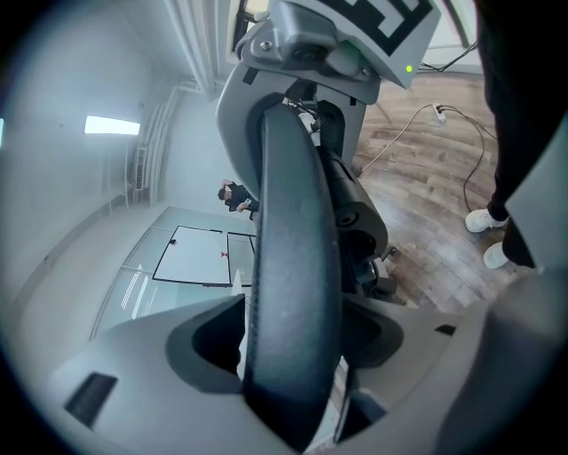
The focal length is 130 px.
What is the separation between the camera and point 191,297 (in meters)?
1.354

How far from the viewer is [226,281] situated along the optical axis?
1460mm

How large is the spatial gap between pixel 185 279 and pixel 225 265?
54.4cm

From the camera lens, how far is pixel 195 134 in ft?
7.527

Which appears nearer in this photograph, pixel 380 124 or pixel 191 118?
pixel 380 124

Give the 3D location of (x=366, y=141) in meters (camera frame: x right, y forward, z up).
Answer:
(0.797, 1.050, 0.841)

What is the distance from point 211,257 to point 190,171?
2.303m

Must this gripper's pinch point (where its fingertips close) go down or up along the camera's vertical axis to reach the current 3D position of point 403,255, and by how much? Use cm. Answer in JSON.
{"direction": "down", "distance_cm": 13.7}

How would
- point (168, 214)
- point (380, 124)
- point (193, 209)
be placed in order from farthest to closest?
point (193, 209)
point (168, 214)
point (380, 124)

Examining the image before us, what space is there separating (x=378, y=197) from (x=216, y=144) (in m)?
3.250

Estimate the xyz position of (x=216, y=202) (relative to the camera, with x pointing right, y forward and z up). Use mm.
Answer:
(-1741, 3182, 663)

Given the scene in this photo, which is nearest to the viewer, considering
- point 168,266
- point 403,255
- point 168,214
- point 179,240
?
point 403,255

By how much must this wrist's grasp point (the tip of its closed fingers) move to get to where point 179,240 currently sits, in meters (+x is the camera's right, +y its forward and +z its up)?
(-1.530, 1.552, -0.127)

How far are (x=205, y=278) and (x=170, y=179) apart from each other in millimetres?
2773

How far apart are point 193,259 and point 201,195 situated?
2094mm

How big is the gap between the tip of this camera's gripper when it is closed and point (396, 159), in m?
1.276

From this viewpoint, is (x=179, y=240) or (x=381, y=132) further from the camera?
(x=179, y=240)

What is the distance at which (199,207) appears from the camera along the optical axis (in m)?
3.082

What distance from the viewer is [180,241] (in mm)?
1657

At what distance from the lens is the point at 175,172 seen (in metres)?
2.512

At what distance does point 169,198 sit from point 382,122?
4.201m

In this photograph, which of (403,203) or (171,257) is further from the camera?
(171,257)

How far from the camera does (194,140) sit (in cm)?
235.3

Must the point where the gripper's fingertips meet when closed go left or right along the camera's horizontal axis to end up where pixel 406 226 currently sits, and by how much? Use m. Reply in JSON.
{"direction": "right", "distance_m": 0.844}

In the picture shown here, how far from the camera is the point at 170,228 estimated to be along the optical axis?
2.159 metres

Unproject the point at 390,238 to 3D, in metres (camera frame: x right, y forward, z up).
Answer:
(0.786, 0.832, -0.078)

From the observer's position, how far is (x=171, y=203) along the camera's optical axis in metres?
2.785
